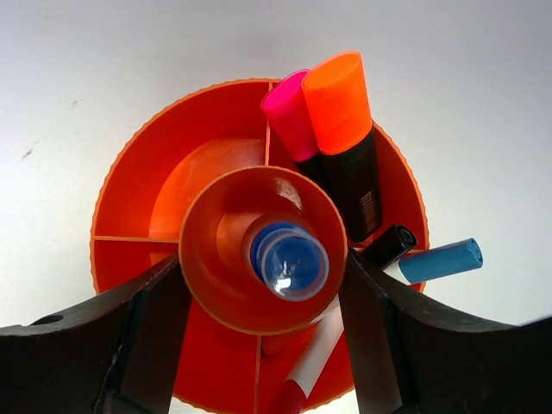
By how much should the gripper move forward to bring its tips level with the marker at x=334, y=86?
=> 3.1 centimeters
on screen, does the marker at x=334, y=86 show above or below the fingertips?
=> above
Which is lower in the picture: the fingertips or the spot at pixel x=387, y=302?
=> the spot at pixel x=387, y=302
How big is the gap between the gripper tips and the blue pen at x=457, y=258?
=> 7.8 centimeters
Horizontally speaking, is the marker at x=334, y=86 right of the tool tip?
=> yes
